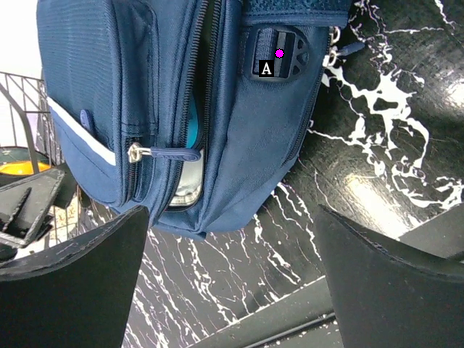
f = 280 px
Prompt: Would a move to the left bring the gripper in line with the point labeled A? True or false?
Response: false

